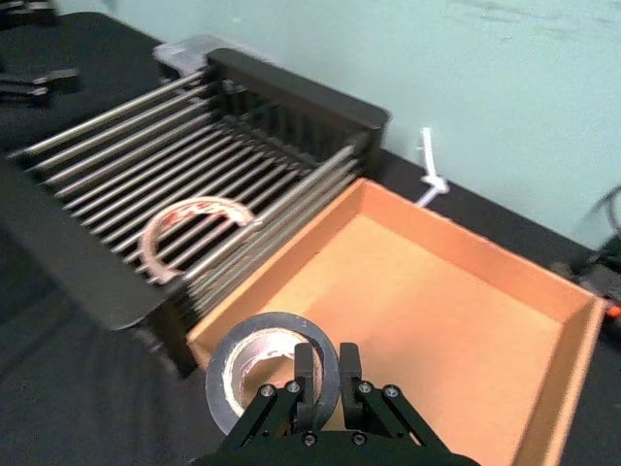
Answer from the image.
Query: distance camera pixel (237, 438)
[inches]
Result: 5.3 inches.
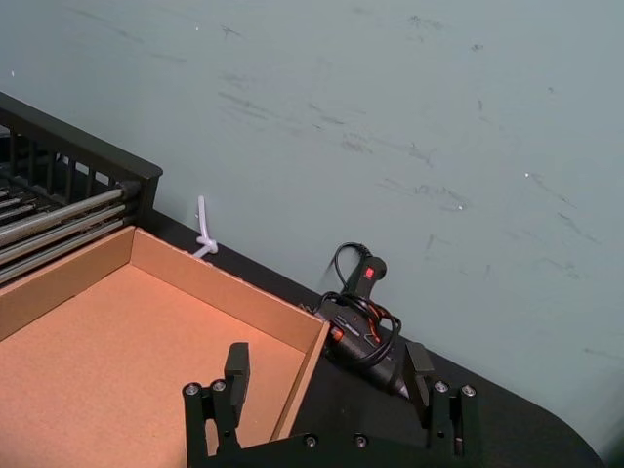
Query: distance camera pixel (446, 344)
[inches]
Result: 16.5 inches.
